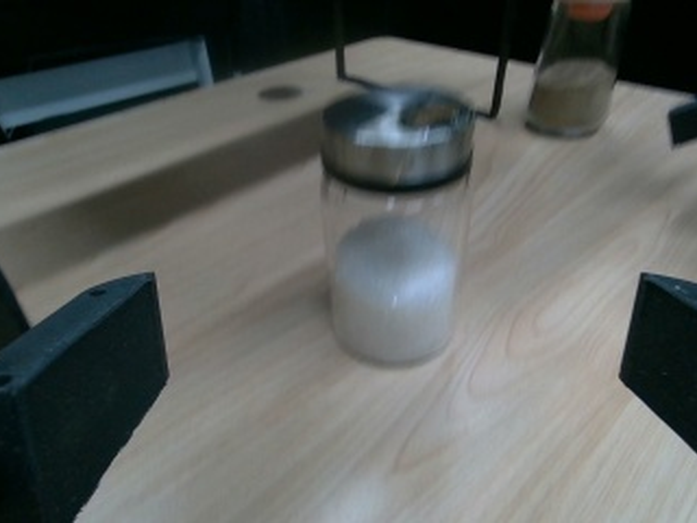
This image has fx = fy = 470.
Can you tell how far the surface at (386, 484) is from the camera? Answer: The depth is 16.9cm.
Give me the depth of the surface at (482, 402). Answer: Maybe 19.6cm.
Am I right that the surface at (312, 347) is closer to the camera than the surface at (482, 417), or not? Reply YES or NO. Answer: NO
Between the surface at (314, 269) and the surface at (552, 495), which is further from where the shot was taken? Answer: The surface at (314, 269) is further.
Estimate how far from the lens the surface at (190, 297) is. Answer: It's 25.4cm away.
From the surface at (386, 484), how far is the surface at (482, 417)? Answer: Approximately 4.9cm.
